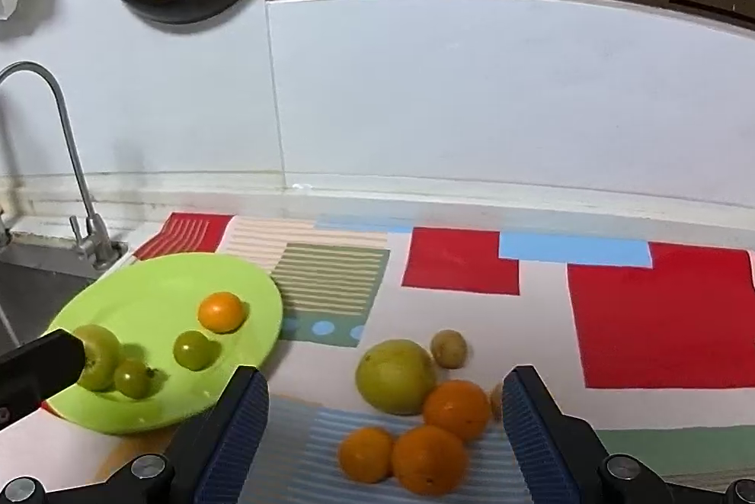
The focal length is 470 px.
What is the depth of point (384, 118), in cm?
45.6
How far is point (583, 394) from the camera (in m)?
0.300
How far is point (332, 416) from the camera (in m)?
0.296
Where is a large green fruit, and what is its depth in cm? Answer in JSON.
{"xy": [395, 377], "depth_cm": 27.6}
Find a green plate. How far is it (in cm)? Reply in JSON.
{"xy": [135, 287], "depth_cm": 40.8}
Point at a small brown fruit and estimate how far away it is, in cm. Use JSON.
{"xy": [449, 348], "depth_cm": 32.3}
